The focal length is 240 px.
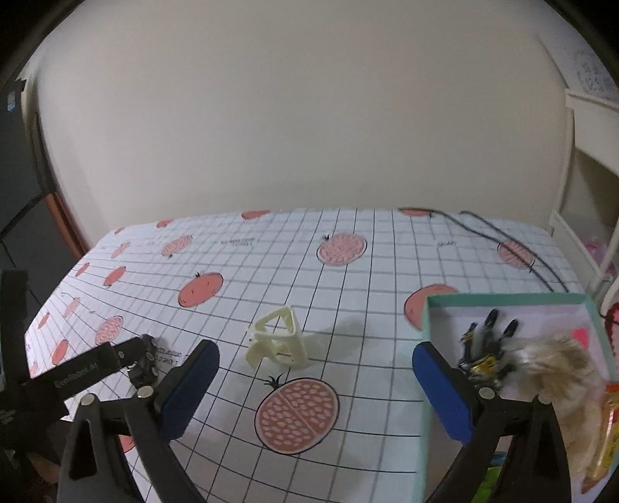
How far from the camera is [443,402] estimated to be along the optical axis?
71 millimetres

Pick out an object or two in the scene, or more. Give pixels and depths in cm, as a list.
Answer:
- cream clip (278,339): 16.8 cm
- box (443,322): 19.4 cm

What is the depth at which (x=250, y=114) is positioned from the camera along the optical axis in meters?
0.380

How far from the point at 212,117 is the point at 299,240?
34.8 cm

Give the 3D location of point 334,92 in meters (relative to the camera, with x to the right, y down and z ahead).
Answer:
(0.036, -0.309, 0.323)

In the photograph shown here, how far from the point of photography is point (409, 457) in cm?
12.1

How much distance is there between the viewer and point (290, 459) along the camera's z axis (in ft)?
0.441

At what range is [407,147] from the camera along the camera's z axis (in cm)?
35.6

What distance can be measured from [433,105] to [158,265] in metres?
0.562

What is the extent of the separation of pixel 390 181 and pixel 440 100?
18.7 centimetres

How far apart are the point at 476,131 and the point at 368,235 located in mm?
287

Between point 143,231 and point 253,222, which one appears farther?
point 143,231

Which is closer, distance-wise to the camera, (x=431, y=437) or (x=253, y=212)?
(x=431, y=437)

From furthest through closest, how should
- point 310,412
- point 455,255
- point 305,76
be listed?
point 305,76
point 455,255
point 310,412

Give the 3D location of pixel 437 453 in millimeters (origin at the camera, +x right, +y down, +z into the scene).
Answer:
(88, 128, 115)

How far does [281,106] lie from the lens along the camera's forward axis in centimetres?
36.0

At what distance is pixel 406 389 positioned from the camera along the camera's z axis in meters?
0.163

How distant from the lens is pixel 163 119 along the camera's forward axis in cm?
40.7
